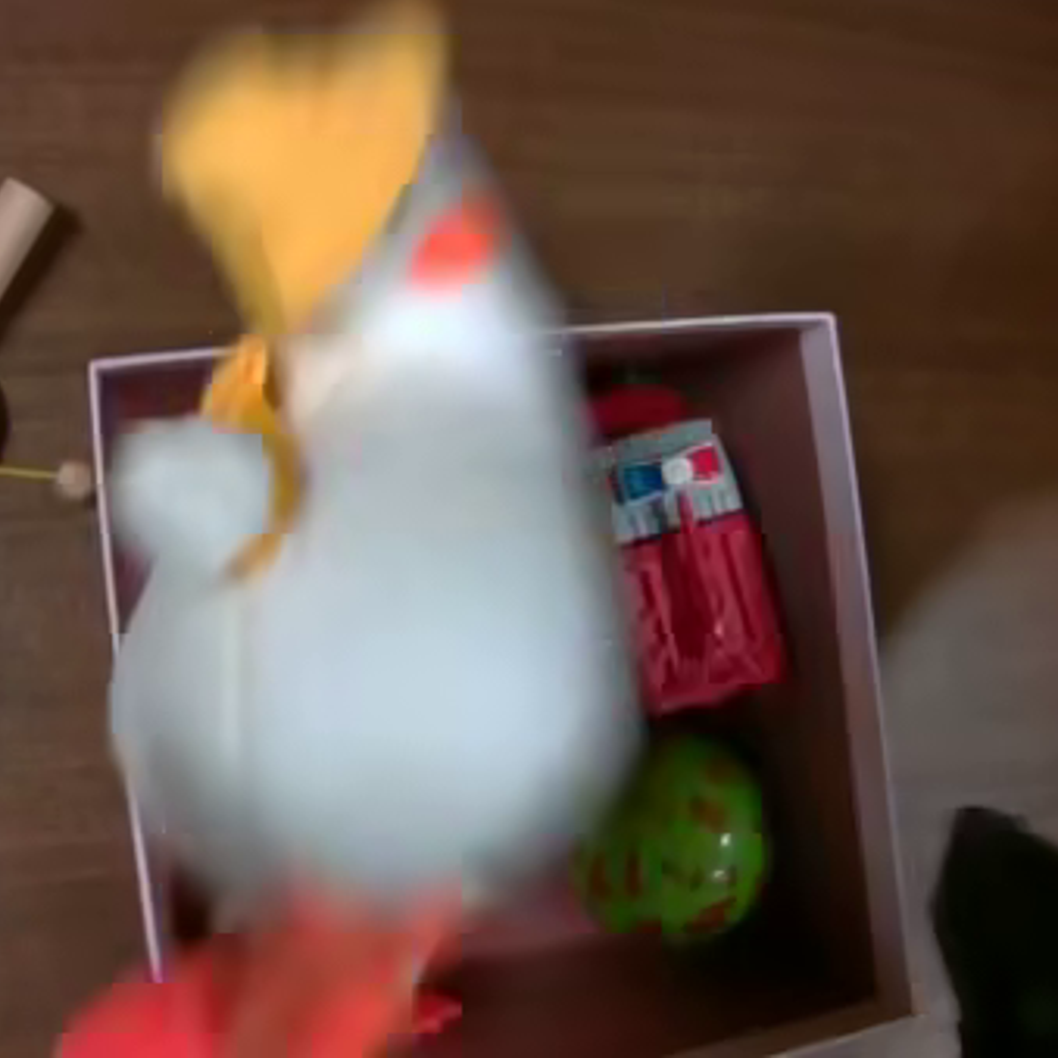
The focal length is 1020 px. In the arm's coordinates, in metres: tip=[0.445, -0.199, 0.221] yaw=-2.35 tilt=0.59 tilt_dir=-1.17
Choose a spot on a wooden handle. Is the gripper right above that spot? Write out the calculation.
Wooden handle: pixel (7, 229)
Spot straight below the gripper: (361, 755)
Error right in the picture ≈ -0.081 m
Error up in the picture ≈ 0.126 m
Picture right, in the arm's axes = (cos(yaw), sin(yaw)) = (cos(-2.35), sin(-2.35)) = (-0.703, -0.711)
Picture up, in the arm's axes = (-sin(yaw), cos(yaw)) = (0.711, -0.703)
Move = error right × picture right + error up × picture up = -0.081 × (-0.703, -0.711) + 0.126 × (0.711, -0.703) = (0.147, -0.031) m
Goal = tip + move = (0.445, -0.199) + (0.147, -0.031) = (0.592, -0.230) m
Distance to move = √(0.147² + (-0.031)²) = 0.150 m
Lined up (within 0.02 m)? 0.150 ≥ 0.02, so no
